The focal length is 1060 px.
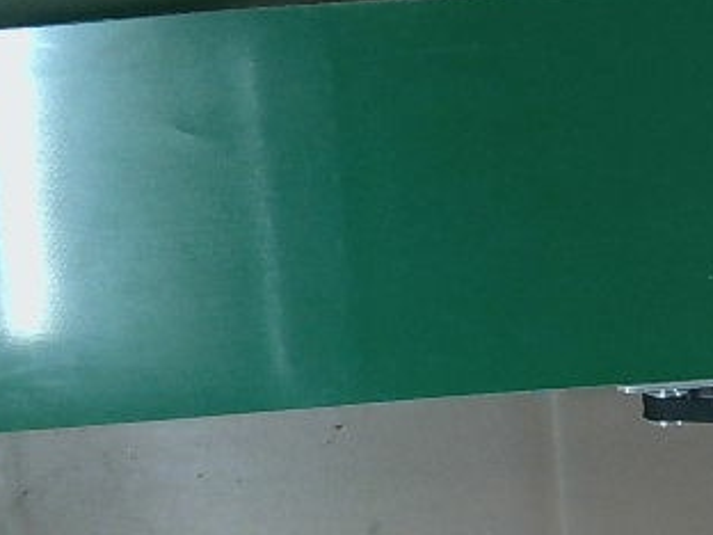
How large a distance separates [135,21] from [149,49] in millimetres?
10

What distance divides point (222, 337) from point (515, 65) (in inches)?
5.82

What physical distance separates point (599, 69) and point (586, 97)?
0.035ft

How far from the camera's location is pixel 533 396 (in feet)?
1.539

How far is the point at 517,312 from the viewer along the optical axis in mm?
391

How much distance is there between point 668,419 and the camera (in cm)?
42.1

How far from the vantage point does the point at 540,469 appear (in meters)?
0.475

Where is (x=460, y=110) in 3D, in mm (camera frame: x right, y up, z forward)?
(37, 56, 379)

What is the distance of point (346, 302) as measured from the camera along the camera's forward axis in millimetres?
397

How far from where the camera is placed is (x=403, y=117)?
1.254 feet

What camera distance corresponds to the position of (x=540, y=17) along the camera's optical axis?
1.212 feet

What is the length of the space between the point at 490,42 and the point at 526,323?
0.341 ft

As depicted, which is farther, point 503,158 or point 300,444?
point 300,444

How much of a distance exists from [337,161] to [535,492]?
190 mm

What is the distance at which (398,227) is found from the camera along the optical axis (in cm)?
39.0

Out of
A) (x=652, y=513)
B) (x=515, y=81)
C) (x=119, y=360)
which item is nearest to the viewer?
(x=515, y=81)

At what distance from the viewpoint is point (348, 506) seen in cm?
48.8

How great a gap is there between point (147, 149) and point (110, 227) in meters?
0.032

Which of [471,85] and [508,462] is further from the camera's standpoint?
[508,462]

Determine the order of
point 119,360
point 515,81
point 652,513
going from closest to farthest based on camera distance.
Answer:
1. point 515,81
2. point 119,360
3. point 652,513

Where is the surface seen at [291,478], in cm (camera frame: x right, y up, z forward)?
(-2.9, -9.6, 48.9)

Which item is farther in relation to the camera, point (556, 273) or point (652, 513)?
point (652, 513)

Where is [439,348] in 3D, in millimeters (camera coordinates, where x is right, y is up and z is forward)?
(31, -31, 396)
